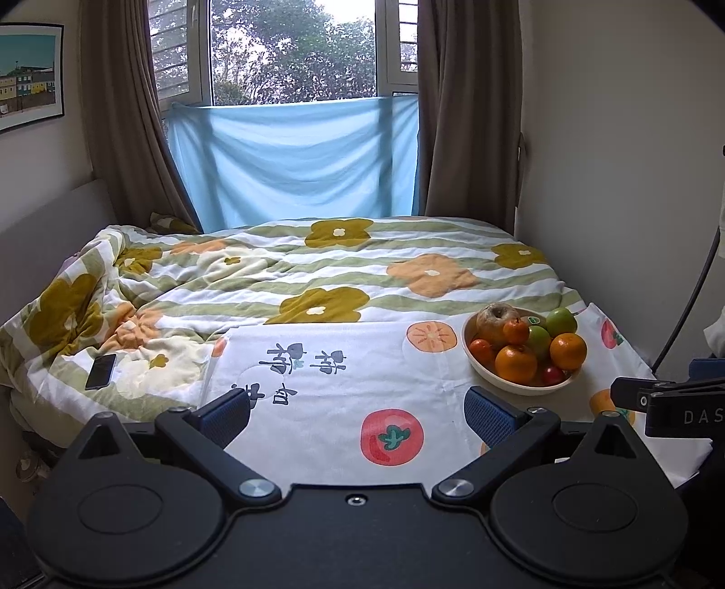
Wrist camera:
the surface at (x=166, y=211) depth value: 159 cm.
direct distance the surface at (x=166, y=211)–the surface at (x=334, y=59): 120 cm.
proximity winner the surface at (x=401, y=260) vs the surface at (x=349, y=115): The surface at (x=401, y=260).
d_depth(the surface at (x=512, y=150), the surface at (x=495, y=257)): 20 cm.
